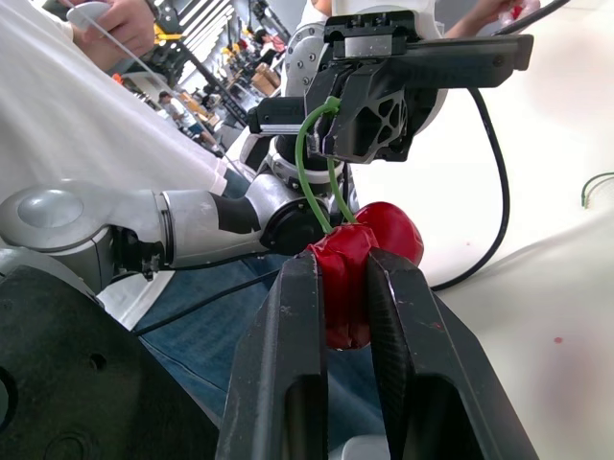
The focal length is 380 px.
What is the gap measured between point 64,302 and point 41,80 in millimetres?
387

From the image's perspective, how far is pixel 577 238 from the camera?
0.283m

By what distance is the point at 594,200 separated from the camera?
29.4 centimetres

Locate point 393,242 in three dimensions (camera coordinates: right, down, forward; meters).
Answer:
(0.025, 0.004, 0.109)

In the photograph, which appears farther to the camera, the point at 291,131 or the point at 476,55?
the point at 291,131

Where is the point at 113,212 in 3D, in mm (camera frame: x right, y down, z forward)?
(-146, -13, 289)

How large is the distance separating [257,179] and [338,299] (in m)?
0.284

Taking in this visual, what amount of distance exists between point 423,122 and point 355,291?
0.380 ft

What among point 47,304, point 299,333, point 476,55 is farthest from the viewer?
point 47,304

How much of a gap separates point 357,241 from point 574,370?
215mm

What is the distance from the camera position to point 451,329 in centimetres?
6.6

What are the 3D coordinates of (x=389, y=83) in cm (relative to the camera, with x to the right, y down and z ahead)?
(3.1, -5.4, 14.0)

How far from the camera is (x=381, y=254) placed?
0.090 metres

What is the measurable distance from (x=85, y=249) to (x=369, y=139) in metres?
0.226

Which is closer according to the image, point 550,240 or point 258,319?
point 258,319

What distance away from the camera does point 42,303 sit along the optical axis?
0.223m

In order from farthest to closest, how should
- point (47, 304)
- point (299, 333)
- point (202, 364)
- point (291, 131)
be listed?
point (202, 364) → point (47, 304) → point (291, 131) → point (299, 333)

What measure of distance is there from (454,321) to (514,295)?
259 mm

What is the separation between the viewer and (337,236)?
99 mm

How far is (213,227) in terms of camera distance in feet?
1.059

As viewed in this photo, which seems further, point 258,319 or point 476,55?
point 476,55

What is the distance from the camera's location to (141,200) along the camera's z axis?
12.12 inches

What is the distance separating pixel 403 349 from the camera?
0.062 metres
